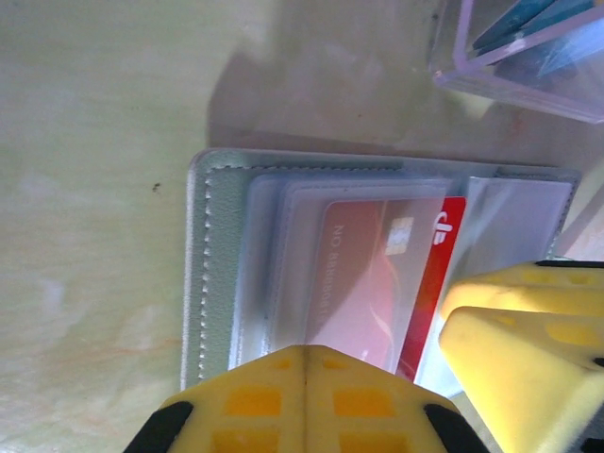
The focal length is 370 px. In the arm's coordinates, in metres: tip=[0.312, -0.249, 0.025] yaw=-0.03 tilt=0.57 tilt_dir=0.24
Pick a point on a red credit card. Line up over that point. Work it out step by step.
Red credit card: at (447, 224)
Where the gripper would land: (296, 331)
Error right in the picture ≈ 0.055 m
Error up in the picture ≈ 0.021 m
Picture right, in the arm's axes = (cos(yaw), sin(yaw)) = (cos(-0.03), sin(-0.03)) = (1.000, -0.030)
Picture up, in the arm's axes = (-sin(yaw), cos(yaw)) = (0.030, 1.000)
Move = error right × picture right + error up × picture up = 0.055 × (1.000, -0.030) + 0.021 × (0.030, 1.000) = (0.056, 0.019) m
Goal = tip + move = (0.312, -0.249) + (0.056, 0.019) = (0.368, -0.230) m
Length of the move = √(0.056² + 0.019²) = 0.059 m
Lined up to begin with (within 0.02 m)? 0.059 ≥ 0.02, so no
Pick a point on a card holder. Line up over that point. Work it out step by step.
Card holder: at (231, 323)
Where the gripper would land: (296, 331)
Error right in the picture ≈ -0.015 m
Error up in the picture ≈ 0.005 m
Picture right, in the arm's axes = (cos(yaw), sin(yaw)) = (cos(-0.03), sin(-0.03)) = (1.000, -0.030)
Picture up, in the arm's axes = (-sin(yaw), cos(yaw)) = (0.030, 1.000)
Move = error right × picture right + error up × picture up = -0.015 × (1.000, -0.030) + 0.005 × (0.030, 1.000) = (-0.015, 0.005) m
Goal = tip + move = (0.312, -0.249) + (-0.015, 0.005) = (0.297, -0.244) m
Length of the move = √((-0.015)² + 0.005²) = 0.016 m
Lined up to begin with (within 0.02 m)? 0.016 < 0.02, so yes
